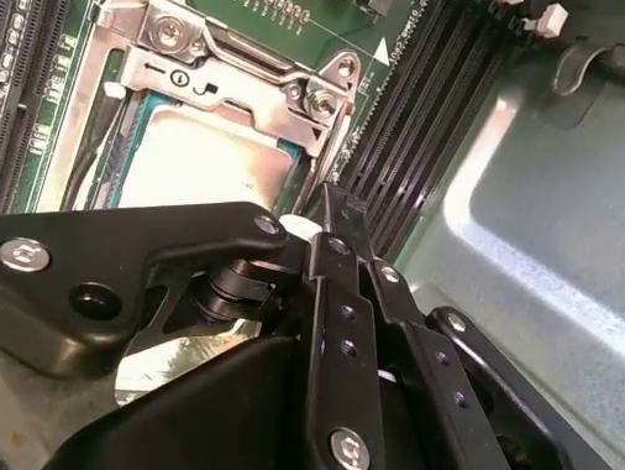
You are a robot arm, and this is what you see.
I need to know: is the spot at 525,369 nearer the camera than the socket at 108,123 is? Yes or no? -> no
So how far away from us is the chip at 213,155 in this picture (millimeters)? A rough figure will do. -> 131
Compute the depth of the spot at 337,429 in camera coordinates. Measure in millimeters. A rough figure will do. -> 65
Any idea how far the socket at 108,123 is from the spot at 345,286 (millimeters)? A rough figure will do. -> 70
Check whether the spot at 345,286 lies at a greater depth than the spot at 264,61. Yes or no? -> no
